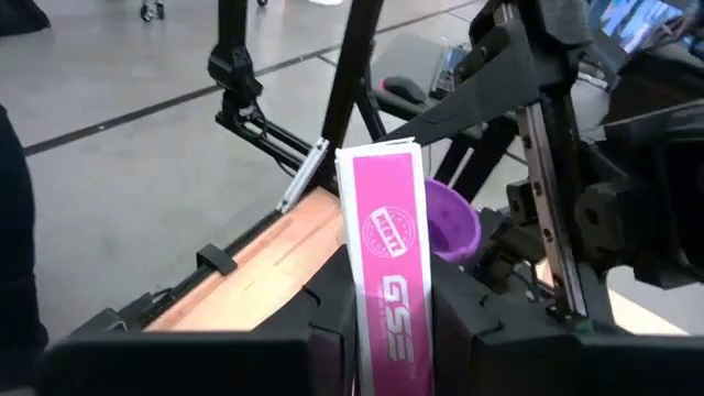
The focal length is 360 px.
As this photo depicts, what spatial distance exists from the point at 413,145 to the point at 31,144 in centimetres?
227.9

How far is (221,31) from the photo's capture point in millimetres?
680

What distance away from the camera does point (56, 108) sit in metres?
1.93

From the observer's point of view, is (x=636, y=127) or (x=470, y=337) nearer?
(x=470, y=337)

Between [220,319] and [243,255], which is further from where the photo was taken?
[243,255]

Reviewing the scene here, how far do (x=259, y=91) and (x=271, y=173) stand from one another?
127.7cm

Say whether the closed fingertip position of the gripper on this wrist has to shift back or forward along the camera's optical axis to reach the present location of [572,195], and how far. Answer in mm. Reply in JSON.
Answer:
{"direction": "forward", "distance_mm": 34}

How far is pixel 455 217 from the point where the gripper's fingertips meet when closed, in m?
0.49

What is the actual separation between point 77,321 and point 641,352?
1.58 metres

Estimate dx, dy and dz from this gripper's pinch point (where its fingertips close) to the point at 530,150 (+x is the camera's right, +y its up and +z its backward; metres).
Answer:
(0.063, 0.039, -0.039)

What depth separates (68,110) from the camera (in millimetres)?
1949

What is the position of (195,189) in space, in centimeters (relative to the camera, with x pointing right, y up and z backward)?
(-78.1, 5.3, -176.8)

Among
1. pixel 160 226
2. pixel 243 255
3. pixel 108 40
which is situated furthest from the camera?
pixel 108 40

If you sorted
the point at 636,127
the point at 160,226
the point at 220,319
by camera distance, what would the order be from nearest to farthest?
the point at 636,127, the point at 220,319, the point at 160,226

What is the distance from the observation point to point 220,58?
0.69 meters

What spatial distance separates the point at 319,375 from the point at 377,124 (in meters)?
0.57

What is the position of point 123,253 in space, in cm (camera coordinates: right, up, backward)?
(-92.5, -21.4, -143.6)

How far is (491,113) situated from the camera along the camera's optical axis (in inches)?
5.19

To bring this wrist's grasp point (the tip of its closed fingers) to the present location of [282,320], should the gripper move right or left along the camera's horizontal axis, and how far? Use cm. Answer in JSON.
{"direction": "left", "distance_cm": 2.3}

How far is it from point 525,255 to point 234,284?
1.466ft

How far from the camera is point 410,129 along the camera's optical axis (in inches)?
5.40

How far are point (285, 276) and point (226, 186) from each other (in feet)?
4.61

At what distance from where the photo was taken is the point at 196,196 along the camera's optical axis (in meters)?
1.74

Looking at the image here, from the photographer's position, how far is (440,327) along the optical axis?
7.6 cm

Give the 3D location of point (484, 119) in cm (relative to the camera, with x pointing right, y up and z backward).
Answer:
(4.9, 3.0, -13.3)

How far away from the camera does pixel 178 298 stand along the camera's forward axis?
1.583ft

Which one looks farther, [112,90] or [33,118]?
[112,90]
